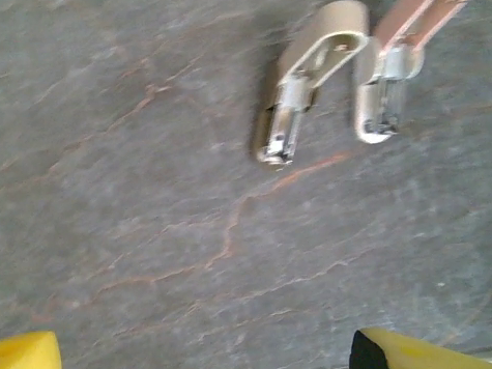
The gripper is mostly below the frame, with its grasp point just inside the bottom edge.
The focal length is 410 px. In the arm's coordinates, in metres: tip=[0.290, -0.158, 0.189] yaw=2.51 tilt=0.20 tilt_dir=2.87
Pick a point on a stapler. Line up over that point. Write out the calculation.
Stapler: at (308, 80)
Where the gripper would land: (152, 154)
Error right in the image ≈ 0.088 m
Error up in the image ≈ 0.044 m
Image right, in the arm's axes = (cos(yaw), sin(yaw)) = (cos(2.51), sin(2.51)) = (-0.807, 0.590)
Image up, in the arm's axes = (-sin(yaw), cos(yaw)) = (-0.590, -0.807)
Move = error right * image right + error up * image up = 0.088 * (-0.807, 0.590) + 0.044 * (-0.590, -0.807) = (-0.097, 0.016) m
Target = tip + move = (0.290, -0.158) + (-0.097, 0.016) = (0.193, -0.142) m
Distance to move = sqrt((-0.097)^2 + 0.016^2) = 0.098 m
Lined up before moving (within 0.02 m)? 0.098 >= 0.02, so no
